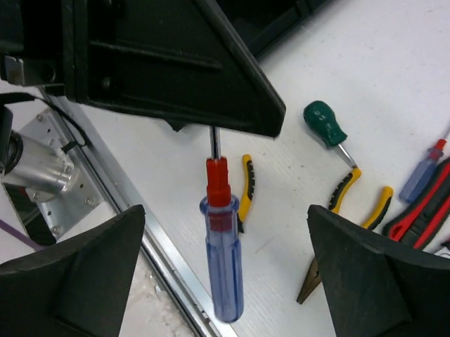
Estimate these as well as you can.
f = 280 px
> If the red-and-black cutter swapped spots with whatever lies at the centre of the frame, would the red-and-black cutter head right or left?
left
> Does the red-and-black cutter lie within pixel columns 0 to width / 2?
no
